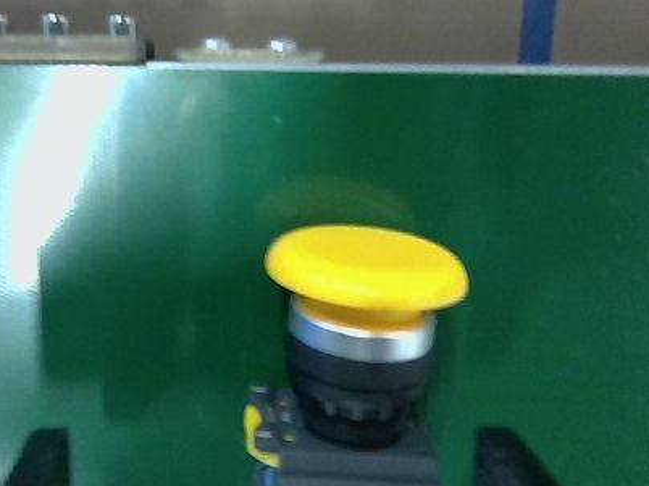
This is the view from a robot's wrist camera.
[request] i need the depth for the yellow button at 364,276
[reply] The depth is 15.7 cm.
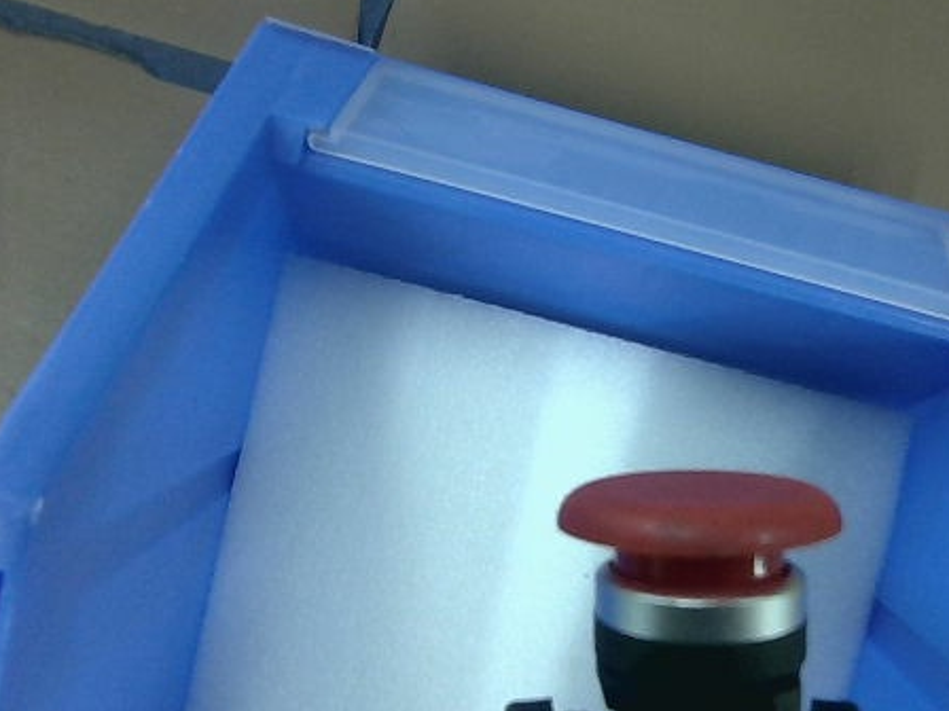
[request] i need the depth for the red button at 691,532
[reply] The depth is 13.7 cm.
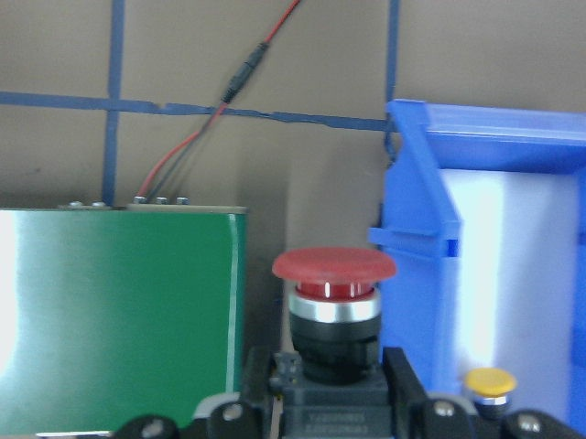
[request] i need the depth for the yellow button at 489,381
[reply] The depth is 34.7 cm.
